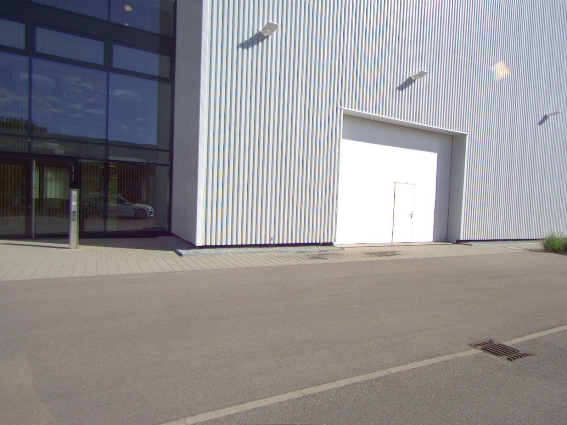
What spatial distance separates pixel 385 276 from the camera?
7349 mm

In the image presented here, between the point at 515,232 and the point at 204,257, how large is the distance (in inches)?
606

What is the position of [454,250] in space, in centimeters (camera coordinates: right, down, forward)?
(578, 123, 1179)

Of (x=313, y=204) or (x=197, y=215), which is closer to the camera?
(x=197, y=215)

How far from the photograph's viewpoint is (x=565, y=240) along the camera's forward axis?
13.8 meters

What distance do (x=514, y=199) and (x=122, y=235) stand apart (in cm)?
1701

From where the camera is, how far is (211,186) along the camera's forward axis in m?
9.50

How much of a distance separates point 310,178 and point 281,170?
108cm

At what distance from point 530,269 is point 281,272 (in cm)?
664

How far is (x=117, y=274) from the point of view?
6.45 m

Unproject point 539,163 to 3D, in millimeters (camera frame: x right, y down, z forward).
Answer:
(12699, -2331, 17280)

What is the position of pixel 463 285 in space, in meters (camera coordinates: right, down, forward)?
(3.62, 1.41, 7.01)

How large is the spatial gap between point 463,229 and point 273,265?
1046 centimetres

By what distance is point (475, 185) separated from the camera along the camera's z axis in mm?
14934

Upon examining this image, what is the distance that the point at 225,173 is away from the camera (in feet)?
31.8

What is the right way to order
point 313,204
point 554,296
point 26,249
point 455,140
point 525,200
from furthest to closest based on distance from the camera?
point 525,200 → point 455,140 → point 313,204 → point 26,249 → point 554,296

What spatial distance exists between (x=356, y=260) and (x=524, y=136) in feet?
43.0

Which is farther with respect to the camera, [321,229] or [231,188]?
[321,229]

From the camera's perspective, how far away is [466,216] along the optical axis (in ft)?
48.4

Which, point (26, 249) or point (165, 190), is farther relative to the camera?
point (165, 190)

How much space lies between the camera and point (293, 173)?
35.0 feet

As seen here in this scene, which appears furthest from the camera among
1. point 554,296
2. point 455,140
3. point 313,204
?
point 455,140

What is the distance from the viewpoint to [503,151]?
625 inches
